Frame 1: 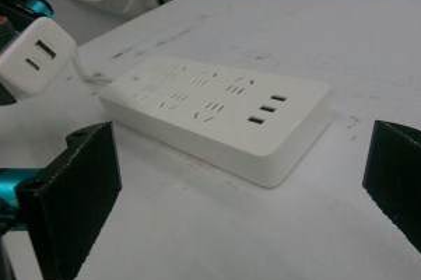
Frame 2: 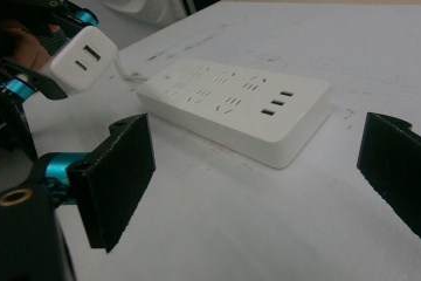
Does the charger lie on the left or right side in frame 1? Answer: left
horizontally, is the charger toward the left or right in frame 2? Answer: left
